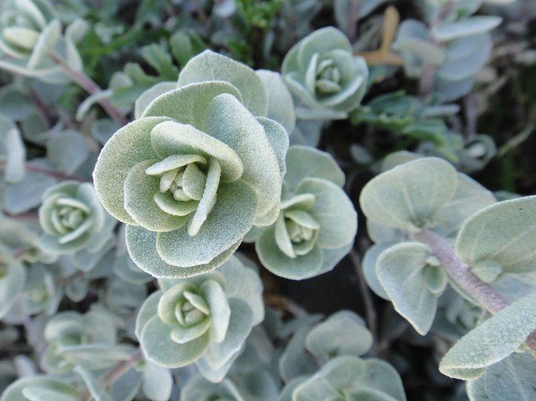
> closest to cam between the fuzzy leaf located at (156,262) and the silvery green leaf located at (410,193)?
The fuzzy leaf
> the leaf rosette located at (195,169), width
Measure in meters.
0.044 m
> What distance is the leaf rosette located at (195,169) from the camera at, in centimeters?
15.9 cm
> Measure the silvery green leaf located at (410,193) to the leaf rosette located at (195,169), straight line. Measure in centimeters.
6.5 cm
